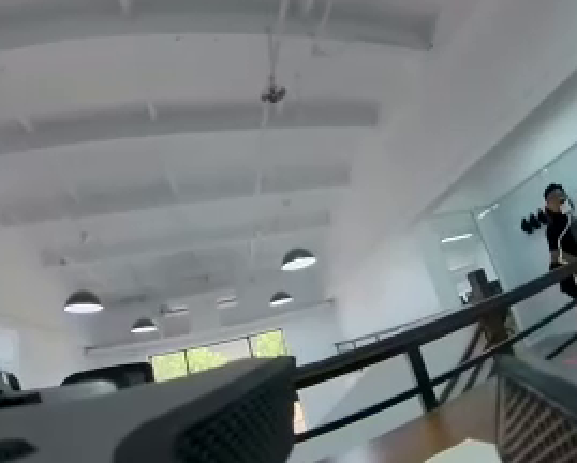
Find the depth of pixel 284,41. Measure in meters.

2.65

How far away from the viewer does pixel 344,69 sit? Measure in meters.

3.20

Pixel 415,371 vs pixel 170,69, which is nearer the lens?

pixel 415,371

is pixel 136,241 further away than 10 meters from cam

Nope

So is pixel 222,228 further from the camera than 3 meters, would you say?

Yep

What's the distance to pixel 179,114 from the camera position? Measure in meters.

3.61

